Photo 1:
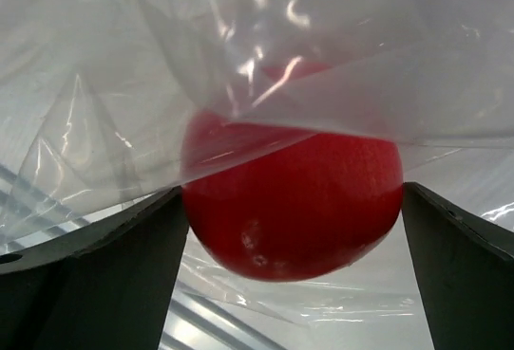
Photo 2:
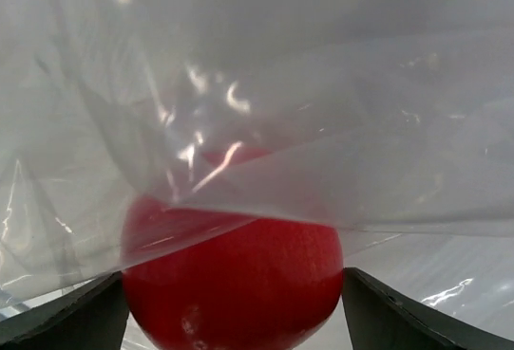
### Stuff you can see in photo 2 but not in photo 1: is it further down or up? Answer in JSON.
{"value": "up"}

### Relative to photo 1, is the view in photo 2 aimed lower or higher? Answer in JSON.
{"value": "higher"}

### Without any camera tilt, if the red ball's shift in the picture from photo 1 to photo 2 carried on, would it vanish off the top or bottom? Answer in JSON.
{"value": "bottom"}

